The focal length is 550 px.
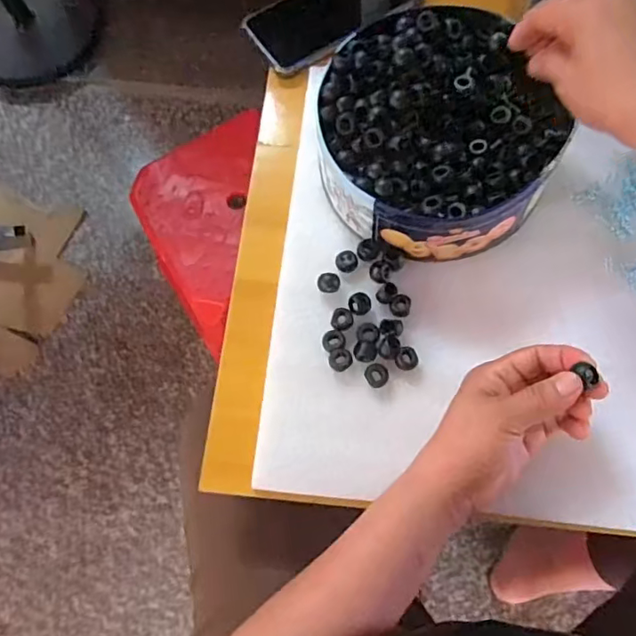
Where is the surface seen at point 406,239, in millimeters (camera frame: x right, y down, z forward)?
(68, -60, 416)

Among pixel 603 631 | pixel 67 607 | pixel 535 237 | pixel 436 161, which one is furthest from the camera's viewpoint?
pixel 67 607

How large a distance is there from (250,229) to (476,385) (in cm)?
22.4

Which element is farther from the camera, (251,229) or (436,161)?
(251,229)

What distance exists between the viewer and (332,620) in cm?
33.4

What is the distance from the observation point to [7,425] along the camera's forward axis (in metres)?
0.968

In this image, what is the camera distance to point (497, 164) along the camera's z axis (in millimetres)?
423

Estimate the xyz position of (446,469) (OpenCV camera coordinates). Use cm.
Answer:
(8.2, 9.6, 34.7)

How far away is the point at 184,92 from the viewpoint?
3.783ft

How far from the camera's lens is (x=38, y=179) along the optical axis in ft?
3.643

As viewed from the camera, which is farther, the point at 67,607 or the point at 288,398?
the point at 67,607

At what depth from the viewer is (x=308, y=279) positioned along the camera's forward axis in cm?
43.9

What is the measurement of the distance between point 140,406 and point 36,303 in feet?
0.961

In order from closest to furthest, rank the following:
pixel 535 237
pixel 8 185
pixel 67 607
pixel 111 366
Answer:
pixel 535 237 < pixel 67 607 < pixel 111 366 < pixel 8 185

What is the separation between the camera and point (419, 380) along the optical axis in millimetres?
412

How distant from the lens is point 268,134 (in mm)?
496

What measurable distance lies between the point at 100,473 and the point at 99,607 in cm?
19.9

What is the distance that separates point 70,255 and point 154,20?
50.0 centimetres

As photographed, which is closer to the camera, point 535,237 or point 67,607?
point 535,237

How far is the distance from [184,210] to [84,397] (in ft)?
1.449

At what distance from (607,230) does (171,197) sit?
542 mm

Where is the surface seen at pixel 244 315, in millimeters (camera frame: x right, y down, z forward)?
(-58, -2, 435)

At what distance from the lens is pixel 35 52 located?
1.107 m
